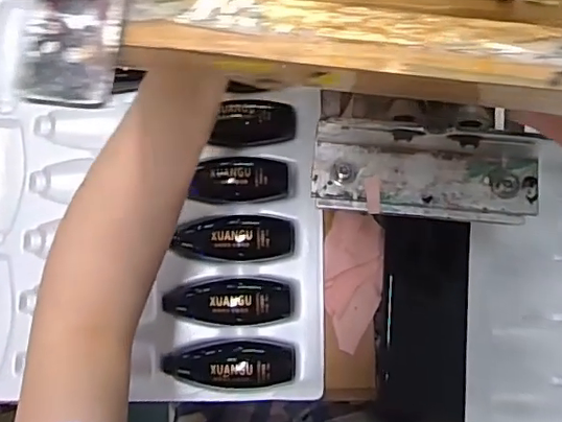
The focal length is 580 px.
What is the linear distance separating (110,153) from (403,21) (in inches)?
7.42

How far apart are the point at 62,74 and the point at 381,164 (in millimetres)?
215

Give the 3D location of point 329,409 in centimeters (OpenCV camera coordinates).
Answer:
(5.0, 20.7, 60.4)

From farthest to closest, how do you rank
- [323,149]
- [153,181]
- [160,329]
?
[160,329], [323,149], [153,181]

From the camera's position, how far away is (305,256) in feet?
1.59

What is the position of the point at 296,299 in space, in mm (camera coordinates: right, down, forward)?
(13, 74, 485)

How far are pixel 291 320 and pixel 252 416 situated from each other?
0.22 meters

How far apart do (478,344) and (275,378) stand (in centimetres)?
16.3

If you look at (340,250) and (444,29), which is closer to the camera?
(444,29)

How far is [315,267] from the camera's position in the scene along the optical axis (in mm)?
483

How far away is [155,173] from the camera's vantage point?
0.33 meters

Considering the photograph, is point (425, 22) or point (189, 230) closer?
point (425, 22)

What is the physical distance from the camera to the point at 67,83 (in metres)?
0.20

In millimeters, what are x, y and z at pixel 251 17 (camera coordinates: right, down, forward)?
(-11, -69, 207)

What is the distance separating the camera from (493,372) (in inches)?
18.17

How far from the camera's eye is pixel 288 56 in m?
0.21

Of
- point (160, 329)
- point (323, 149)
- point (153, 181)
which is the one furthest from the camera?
point (160, 329)

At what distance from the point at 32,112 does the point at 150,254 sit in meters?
0.24

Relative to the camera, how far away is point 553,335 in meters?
0.47

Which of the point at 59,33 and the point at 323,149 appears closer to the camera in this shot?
the point at 59,33

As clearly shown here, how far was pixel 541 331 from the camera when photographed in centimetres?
47.1

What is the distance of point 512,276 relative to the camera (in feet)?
1.57

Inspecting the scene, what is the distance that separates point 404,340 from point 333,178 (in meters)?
0.39
